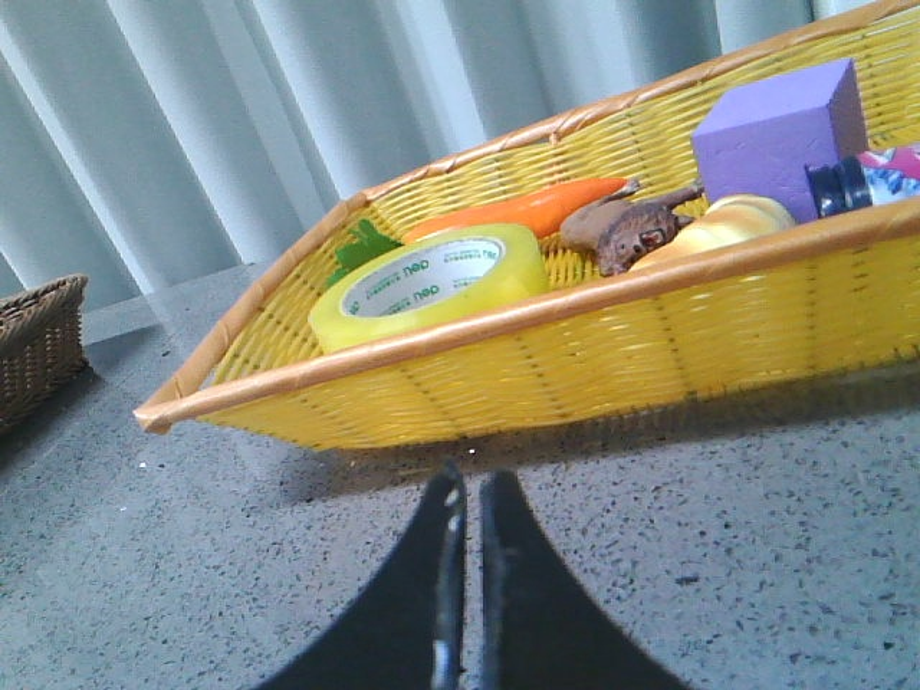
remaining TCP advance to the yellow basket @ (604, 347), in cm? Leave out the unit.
11.4
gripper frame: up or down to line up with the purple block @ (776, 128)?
up
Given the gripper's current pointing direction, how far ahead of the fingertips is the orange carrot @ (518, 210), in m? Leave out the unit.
0.325
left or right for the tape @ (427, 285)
left
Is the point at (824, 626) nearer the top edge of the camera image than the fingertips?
no
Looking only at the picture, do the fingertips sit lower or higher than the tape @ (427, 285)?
lower
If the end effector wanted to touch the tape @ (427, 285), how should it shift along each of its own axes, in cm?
1.7 left, 3.7 down, 25.5 forward
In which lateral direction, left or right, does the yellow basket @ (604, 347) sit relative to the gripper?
right
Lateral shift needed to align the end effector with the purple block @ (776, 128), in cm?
14.1 right
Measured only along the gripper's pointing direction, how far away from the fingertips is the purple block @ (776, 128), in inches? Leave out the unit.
8.9
